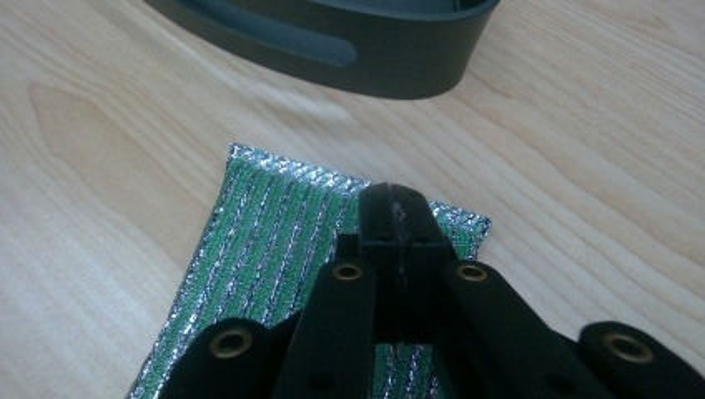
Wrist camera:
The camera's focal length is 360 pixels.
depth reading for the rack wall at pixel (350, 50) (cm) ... 13.8
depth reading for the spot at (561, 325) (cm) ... 12.3
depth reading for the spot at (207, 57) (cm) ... 15.3
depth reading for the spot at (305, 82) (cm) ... 15.2
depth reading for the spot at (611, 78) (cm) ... 16.6
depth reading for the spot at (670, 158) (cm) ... 15.2
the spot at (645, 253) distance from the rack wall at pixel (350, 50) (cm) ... 13.5
